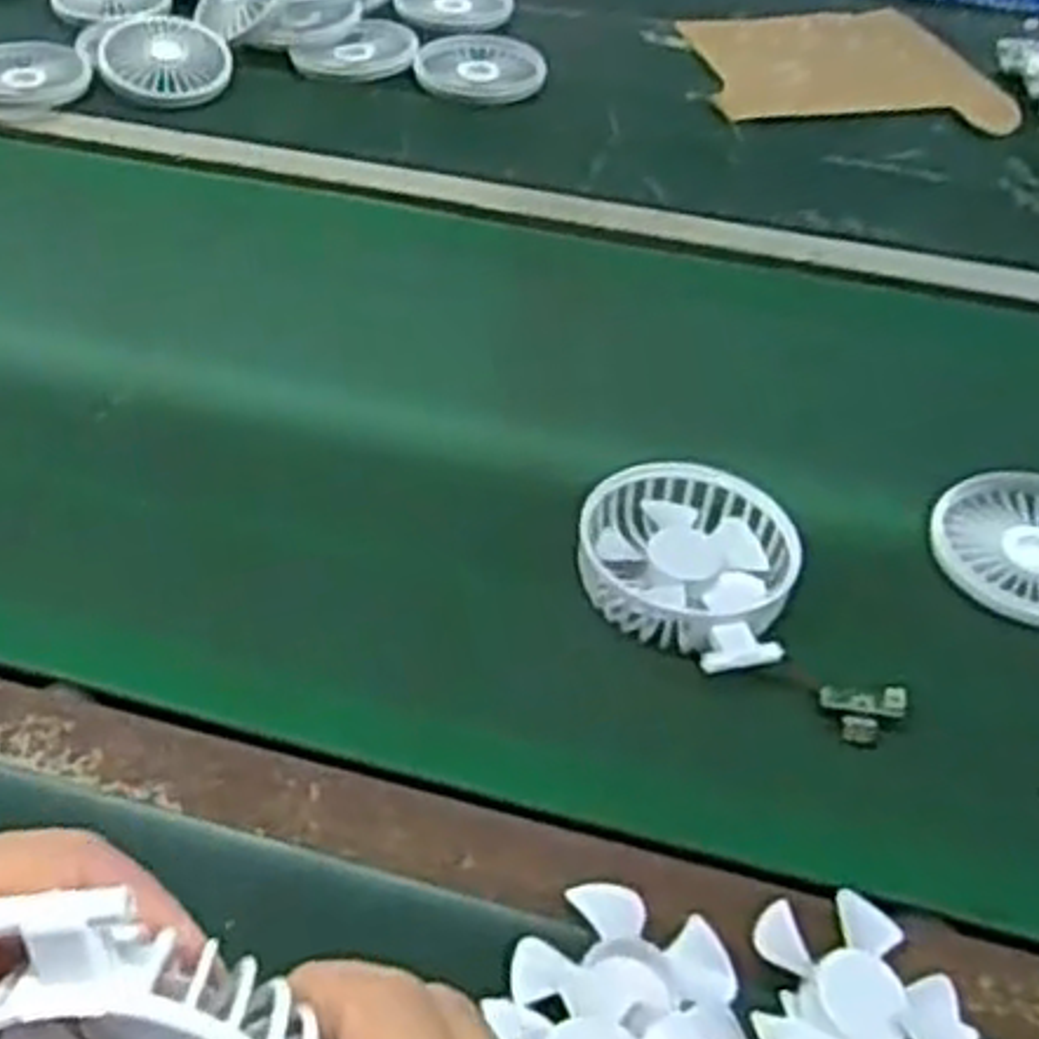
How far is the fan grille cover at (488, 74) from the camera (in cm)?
96.1
